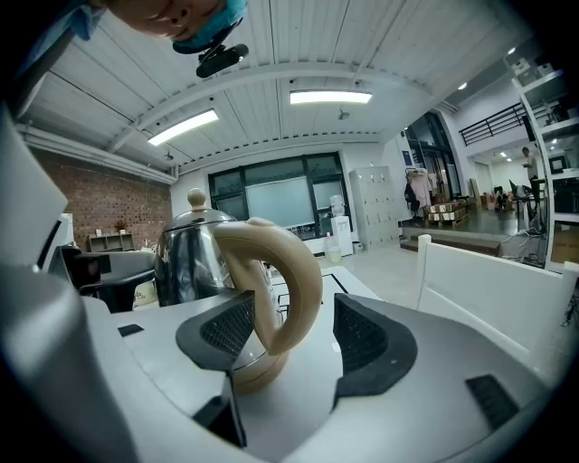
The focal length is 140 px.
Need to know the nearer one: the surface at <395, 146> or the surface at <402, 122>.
the surface at <402, 122>
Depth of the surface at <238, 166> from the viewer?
338 cm
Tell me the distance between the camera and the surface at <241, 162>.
320 cm
